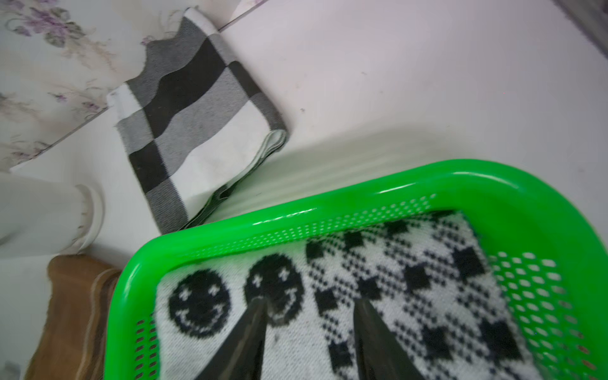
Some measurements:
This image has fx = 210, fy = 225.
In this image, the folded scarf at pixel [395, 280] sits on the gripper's right.
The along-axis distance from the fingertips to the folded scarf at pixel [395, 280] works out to 61mm.
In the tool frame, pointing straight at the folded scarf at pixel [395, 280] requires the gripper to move down.
